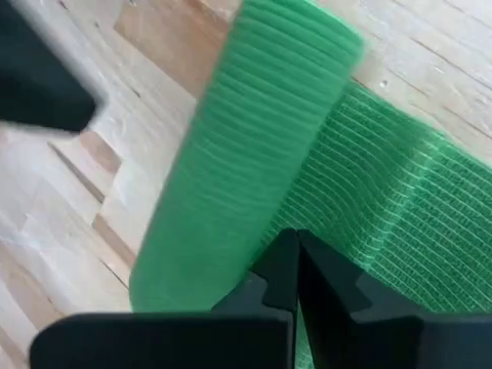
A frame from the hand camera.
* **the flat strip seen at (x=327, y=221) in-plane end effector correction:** right by 1 cm, then up by 1 cm
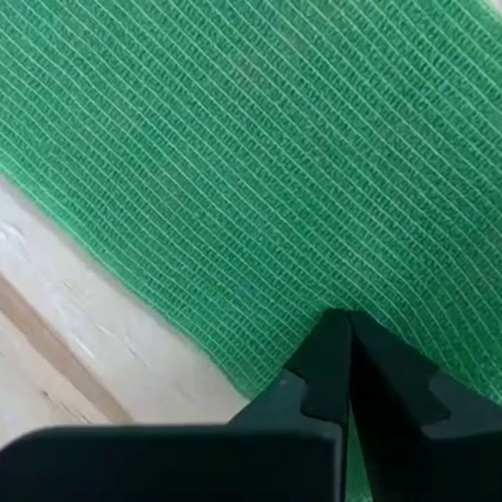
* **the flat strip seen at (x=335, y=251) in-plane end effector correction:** left by 0 cm, then up by 2 cm
